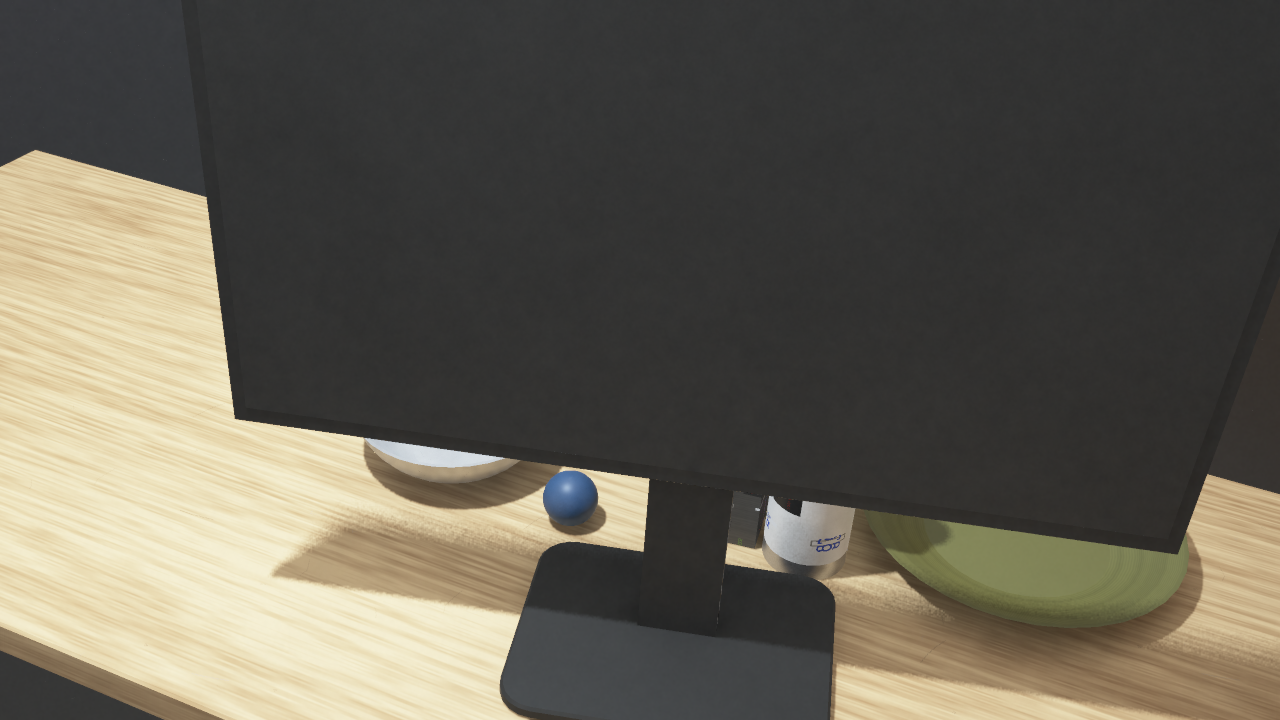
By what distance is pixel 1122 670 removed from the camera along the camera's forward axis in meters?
0.957

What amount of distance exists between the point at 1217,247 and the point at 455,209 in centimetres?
42.0

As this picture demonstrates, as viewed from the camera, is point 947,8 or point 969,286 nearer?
point 947,8

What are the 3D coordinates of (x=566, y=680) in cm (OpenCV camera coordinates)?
(-4.9, 21.4, 90.4)

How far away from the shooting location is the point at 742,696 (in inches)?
35.49

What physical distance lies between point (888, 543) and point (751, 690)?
181 mm

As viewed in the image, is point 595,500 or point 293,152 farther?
point 595,500

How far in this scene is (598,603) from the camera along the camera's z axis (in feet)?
3.173

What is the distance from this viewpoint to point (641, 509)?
3.520ft

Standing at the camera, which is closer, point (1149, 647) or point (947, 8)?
point (947, 8)

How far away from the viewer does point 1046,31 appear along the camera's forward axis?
2.218 feet

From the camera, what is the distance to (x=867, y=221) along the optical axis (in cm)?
74.7

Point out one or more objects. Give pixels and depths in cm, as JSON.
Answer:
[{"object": "ball", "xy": [570, 498], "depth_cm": 102.4}]

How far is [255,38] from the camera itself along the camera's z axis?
74.4 cm

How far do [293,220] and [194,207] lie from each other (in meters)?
0.705

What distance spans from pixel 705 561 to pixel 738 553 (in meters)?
0.131

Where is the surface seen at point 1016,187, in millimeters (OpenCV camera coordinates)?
(201, -92, 723)

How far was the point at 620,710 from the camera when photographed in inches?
34.84
